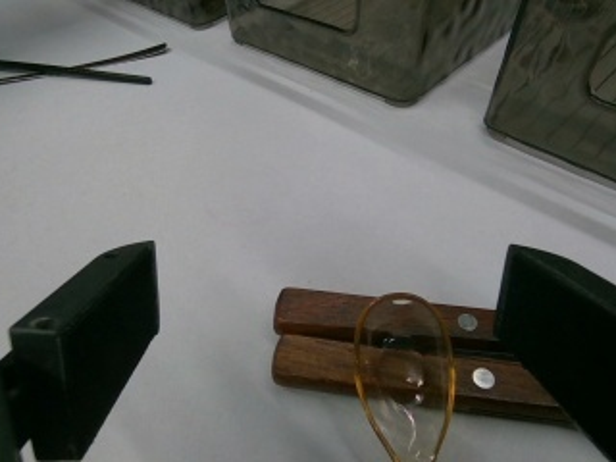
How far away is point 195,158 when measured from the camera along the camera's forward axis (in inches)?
8.32

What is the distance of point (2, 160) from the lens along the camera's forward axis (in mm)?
225

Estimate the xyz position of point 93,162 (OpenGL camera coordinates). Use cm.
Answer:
(-11.5, 3.7, -21.7)

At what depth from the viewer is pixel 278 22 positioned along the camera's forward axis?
0.249 m

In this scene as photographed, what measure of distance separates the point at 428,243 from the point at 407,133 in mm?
70

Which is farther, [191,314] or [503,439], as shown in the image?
[191,314]

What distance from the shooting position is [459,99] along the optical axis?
8.94 inches

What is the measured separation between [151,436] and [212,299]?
5.0 centimetres

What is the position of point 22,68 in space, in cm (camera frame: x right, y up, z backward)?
(-20.9, 11.9, -29.2)

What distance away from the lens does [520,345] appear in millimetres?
89

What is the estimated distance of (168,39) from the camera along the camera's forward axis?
0.306 meters

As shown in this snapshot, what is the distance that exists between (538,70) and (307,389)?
0.153 metres

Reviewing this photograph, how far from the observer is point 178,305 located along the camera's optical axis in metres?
0.156

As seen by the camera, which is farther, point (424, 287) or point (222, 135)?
point (222, 135)

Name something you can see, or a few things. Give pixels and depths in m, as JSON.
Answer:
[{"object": "amber spoon", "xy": [405, 368], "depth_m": 0.125}]

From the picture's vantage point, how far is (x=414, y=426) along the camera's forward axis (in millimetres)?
119

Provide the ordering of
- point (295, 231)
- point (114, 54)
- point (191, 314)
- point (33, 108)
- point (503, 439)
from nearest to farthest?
point (503, 439)
point (191, 314)
point (295, 231)
point (33, 108)
point (114, 54)

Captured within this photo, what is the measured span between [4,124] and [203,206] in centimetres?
16.4
